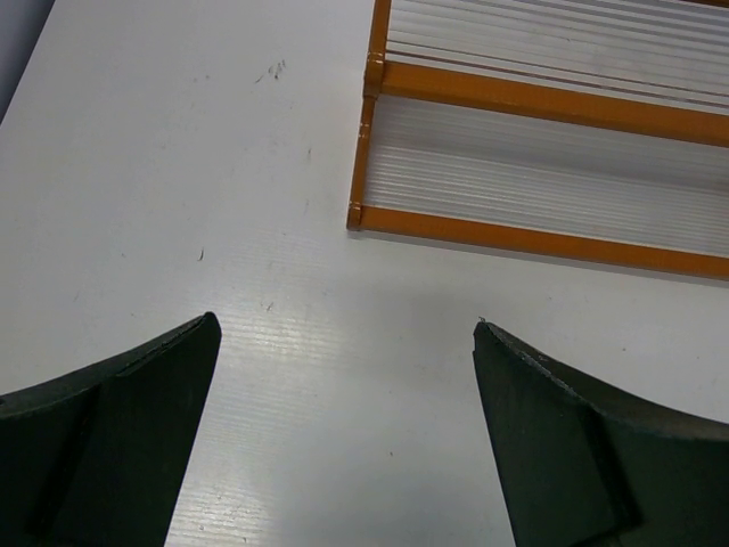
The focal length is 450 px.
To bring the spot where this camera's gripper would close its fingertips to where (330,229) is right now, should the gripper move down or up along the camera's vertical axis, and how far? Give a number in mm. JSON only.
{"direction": "up", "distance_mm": 62}

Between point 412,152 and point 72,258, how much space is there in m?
0.336

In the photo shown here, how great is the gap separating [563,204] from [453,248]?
127 millimetres

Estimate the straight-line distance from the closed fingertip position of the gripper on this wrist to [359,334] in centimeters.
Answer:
25.2

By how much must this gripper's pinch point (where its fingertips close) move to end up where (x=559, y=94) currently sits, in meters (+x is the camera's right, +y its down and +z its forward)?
(0.137, -0.139, 0.146)

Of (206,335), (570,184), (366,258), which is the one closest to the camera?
(206,335)

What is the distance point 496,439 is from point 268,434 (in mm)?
286

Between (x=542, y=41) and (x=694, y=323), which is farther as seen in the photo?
(x=542, y=41)

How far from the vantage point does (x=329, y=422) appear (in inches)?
14.79

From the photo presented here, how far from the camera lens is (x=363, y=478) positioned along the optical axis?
36.5cm

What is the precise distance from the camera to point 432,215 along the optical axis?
41.3cm

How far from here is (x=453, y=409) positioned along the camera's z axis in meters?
0.386

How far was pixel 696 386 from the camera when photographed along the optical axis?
408 mm

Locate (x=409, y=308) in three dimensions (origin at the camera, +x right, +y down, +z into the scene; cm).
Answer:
(4.3, 2.9, 40.8)

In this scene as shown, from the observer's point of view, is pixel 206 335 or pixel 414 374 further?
pixel 414 374

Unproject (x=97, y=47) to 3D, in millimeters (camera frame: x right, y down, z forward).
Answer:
(-277, -239, 461)

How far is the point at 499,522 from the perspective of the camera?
36.3 cm

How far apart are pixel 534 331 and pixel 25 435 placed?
1.328ft

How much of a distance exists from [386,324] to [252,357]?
0.398ft

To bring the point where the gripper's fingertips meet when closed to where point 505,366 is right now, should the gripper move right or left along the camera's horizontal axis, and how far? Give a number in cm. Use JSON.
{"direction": "right", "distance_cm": 4.3}

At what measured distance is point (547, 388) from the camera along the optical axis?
0.295ft

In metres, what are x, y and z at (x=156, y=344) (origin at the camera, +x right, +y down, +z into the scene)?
(-0.054, 0.018, 0.115)

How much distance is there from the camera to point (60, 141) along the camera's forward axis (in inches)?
16.83

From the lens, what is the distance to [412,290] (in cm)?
41.3

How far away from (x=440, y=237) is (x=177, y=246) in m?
0.243

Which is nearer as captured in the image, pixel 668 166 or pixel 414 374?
pixel 414 374

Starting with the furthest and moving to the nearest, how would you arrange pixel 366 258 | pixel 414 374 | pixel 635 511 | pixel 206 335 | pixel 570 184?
pixel 570 184 → pixel 366 258 → pixel 414 374 → pixel 206 335 → pixel 635 511
